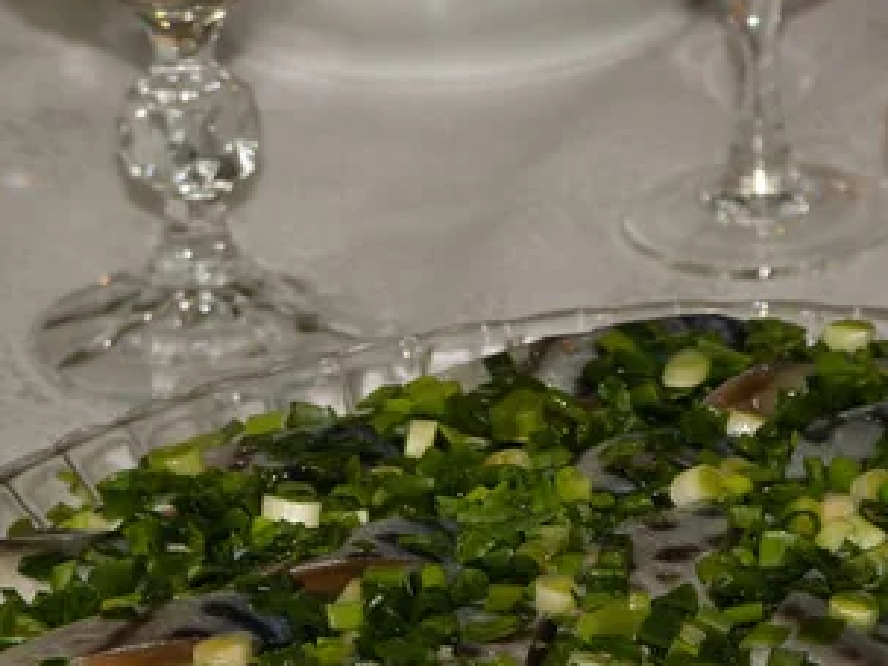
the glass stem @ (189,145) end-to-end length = 2.5 in
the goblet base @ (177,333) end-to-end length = 2.8 in
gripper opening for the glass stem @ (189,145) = 1.3 in
